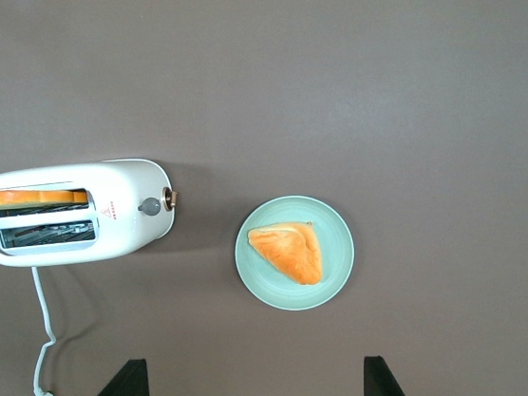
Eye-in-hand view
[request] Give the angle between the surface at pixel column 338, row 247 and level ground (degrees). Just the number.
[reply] 10
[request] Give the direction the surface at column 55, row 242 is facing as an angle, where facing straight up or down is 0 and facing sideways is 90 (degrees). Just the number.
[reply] 32
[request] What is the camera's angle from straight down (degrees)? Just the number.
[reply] 7
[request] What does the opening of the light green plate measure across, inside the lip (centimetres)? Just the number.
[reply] 18.8
